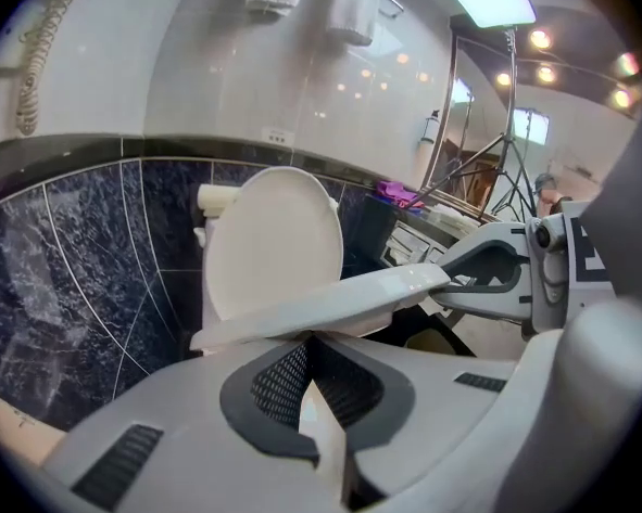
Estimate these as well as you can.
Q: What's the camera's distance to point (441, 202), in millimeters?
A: 750 millimeters
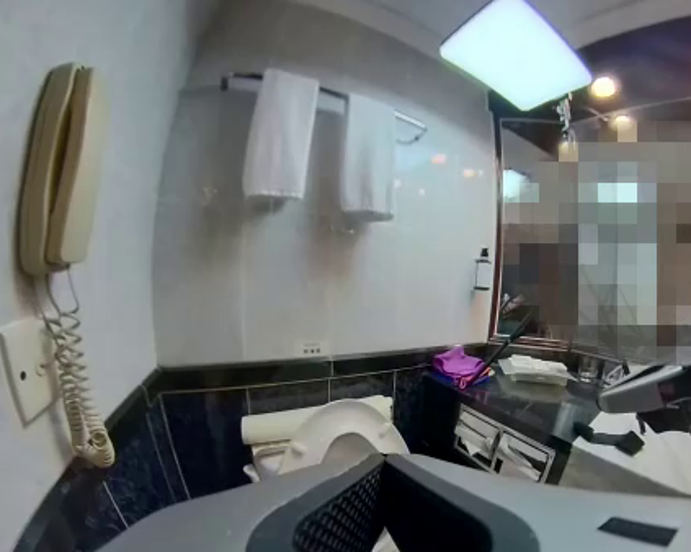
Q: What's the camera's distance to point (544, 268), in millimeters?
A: 909 millimeters
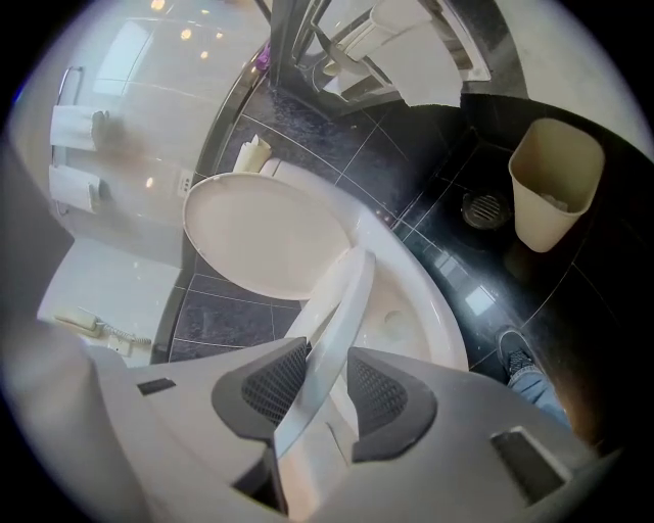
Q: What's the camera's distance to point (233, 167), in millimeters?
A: 415 millimeters
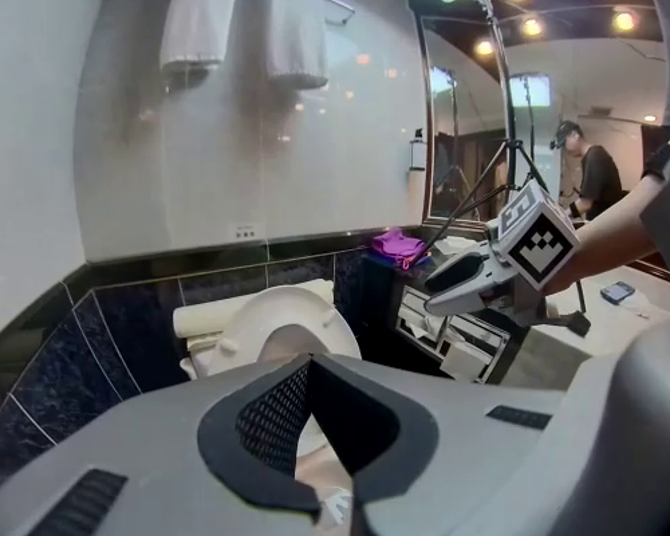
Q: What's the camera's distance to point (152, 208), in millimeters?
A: 330 millimeters
